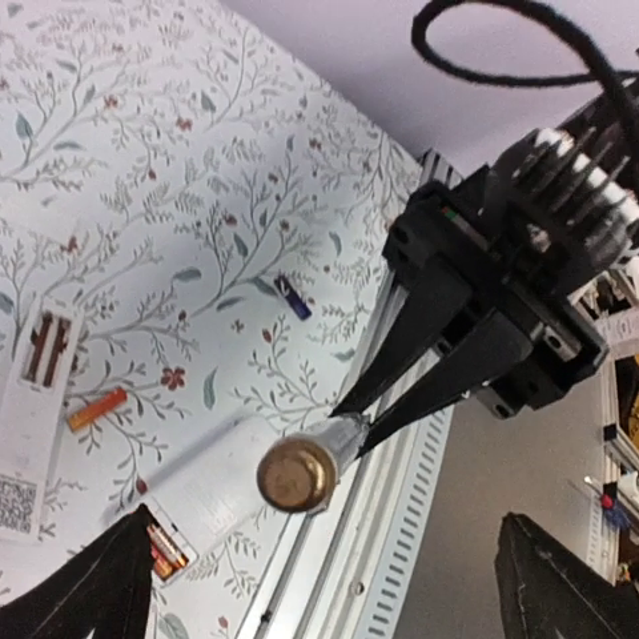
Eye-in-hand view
### Looking at the image, are the gripper's fingertips to the left or to the right of the QR-code remote?
right

### Considering only horizontal position, should the orange battery at <116, 398> be moved right or left to be centred in the frame?
right

### Which way, closer to the camera or farther from it, must the orange battery at <116, 398> be carried to arrive at the black-and-gold battery at <296, 473>?
closer

### in the picture, is the QR-code remote down or up relative to the orange battery at <116, 398>?
down

### which way does the black-and-gold battery at <296, 473> need to move to get to the QR-code remote? left or right?
left

### Which vertical direction in image space decreases the gripper's distance from the black-and-gold battery at <296, 473>?
up

